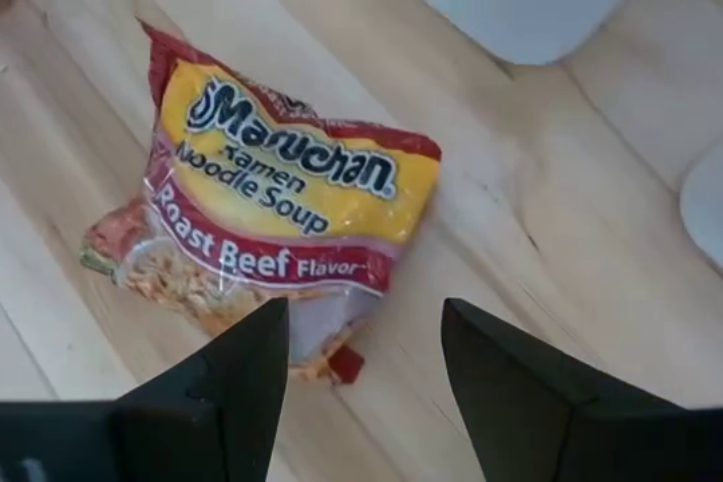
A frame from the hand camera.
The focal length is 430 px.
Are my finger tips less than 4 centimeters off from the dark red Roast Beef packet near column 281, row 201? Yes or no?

No

